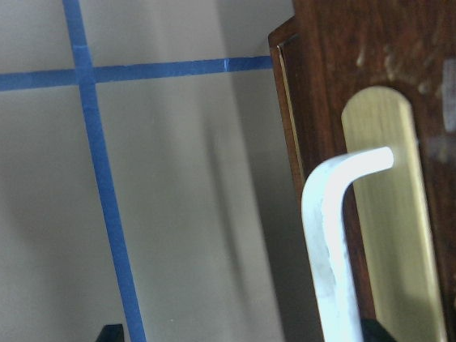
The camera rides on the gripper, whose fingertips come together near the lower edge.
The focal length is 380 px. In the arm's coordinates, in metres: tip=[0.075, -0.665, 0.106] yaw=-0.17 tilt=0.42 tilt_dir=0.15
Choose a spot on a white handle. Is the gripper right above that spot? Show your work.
White handle: pixel (326, 243)
Spot straight below the gripper: (165, 282)
Error right in the picture ≈ 0.017 m
Error up in the picture ≈ 0.039 m
Picture right, in the arm's axes = (cos(yaw), sin(yaw)) = (cos(-0.17), sin(-0.17)) = (0.986, -0.169)
Picture up, in the arm's axes = (-sin(yaw), cos(yaw)) = (0.169, 0.986)
Move = error right × picture right + error up × picture up = 0.017 × (0.986, -0.169) + 0.039 × (0.169, 0.986) = (0.023, 0.036) m
New position = tip + move = (0.075, -0.665) + (0.023, 0.036) = (0.098, -0.629) m
Length of the move = √(0.023² + 0.036²) = 0.043 m
Lined up (within 0.02 m)? 0.043 ≥ 0.02, so no
